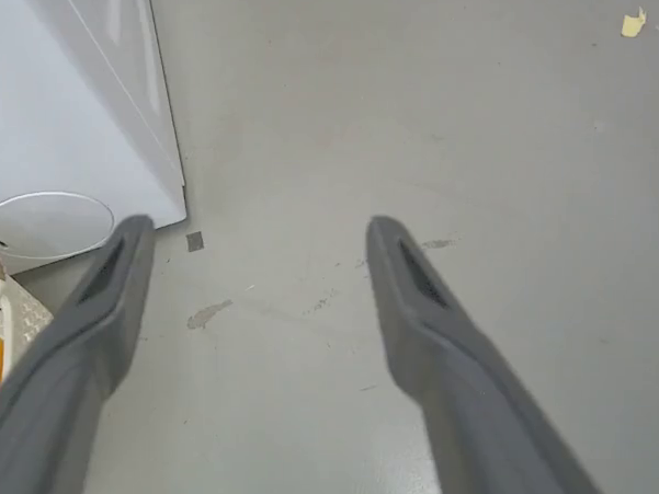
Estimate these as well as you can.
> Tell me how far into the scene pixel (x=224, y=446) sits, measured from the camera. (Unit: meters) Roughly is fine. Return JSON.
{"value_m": 0.45}
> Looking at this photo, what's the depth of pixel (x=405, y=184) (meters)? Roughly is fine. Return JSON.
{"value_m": 0.54}
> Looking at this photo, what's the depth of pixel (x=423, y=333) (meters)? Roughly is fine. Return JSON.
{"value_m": 0.09}
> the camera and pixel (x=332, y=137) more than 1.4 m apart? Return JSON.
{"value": false}
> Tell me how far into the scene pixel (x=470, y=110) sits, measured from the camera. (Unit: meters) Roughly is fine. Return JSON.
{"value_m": 0.57}
